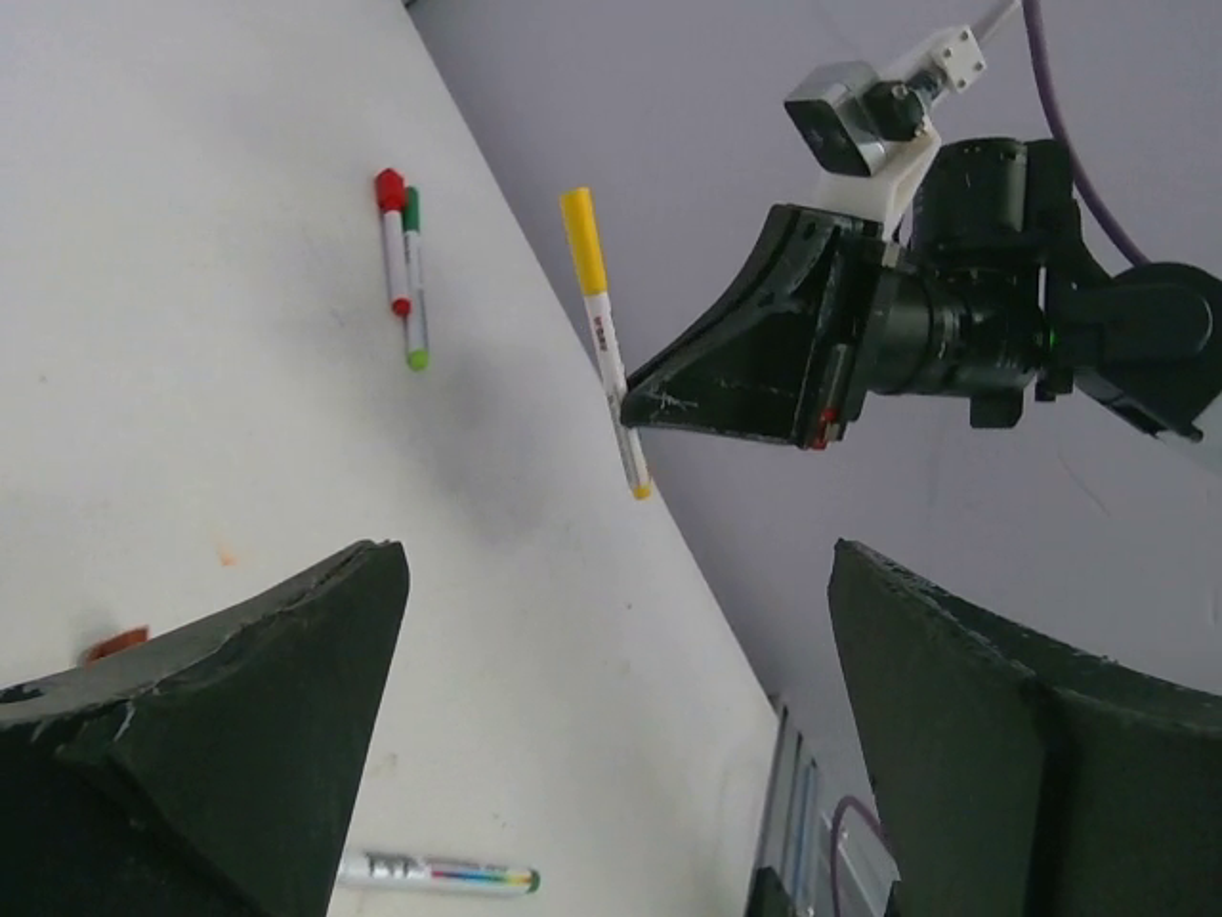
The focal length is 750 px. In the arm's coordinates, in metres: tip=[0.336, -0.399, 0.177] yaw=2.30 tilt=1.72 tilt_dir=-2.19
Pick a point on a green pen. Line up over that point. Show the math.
Green pen: at (413, 325)
Spot straight below the gripper: (141, 789)
Offset right in the picture ≈ -0.003 m
Offset up in the picture ≈ 0.265 m
Picture right, in the arm's axes = (cos(yaw), sin(yaw)) = (cos(2.30), sin(2.30)) = (-0.666, 0.746)
Picture up, in the arm's axes = (-sin(yaw), cos(yaw)) = (-0.746, -0.666)
Move = offset right · picture right + offset up · picture up = -0.003 · (-0.666, 0.746) + 0.265 · (-0.746, -0.666) = (-0.196, -0.179) m
New position = tip + move = (0.336, -0.399) + (-0.196, -0.179) = (0.140, -0.578) m
Distance to move = √((-0.196)² + (-0.179)²) = 0.265 m
Lined up already (within 0.02 m)? 0.265 ≥ 0.02, so no
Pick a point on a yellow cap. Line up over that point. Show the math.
Yellow cap: at (575, 201)
Spot straight below the gripper: (141, 789)
Offset right in the picture ≈ -0.024 m (measured in the arm's xy plane; from this camera angle, the point appears right of the landing spot)
Offset up in the picture ≈ 0.184 m
Picture right, in the arm's axes = (cos(yaw), sin(yaw)) = (cos(2.30), sin(2.30)) = (-0.666, 0.746)
Picture up, in the arm's axes = (-sin(yaw), cos(yaw)) = (-0.746, -0.666)
Move = offset right · picture right + offset up · picture up = -0.024 · (-0.666, 0.746) + 0.184 · (-0.746, -0.666) = (-0.121, -0.140) m
New position = tip + move = (0.336, -0.399) + (-0.121, -0.140) = (0.215, -0.539) m
Distance to move = √((-0.121)² + (-0.140)²) = 0.185 m
Lined up already (within 0.02 m)? 0.185 ≥ 0.02, so no
